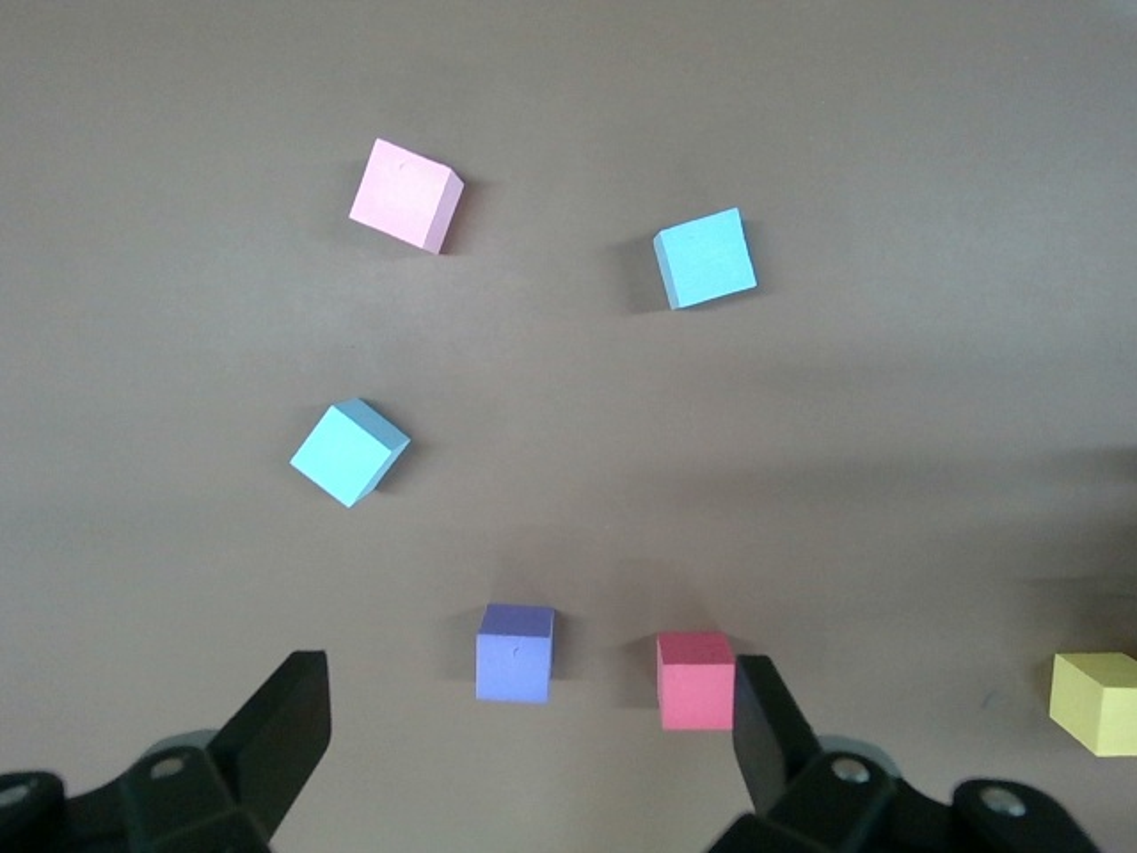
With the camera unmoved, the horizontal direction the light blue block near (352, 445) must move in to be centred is right.
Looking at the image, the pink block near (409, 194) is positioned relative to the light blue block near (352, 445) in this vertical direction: up.
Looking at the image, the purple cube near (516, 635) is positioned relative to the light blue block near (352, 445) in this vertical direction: down.
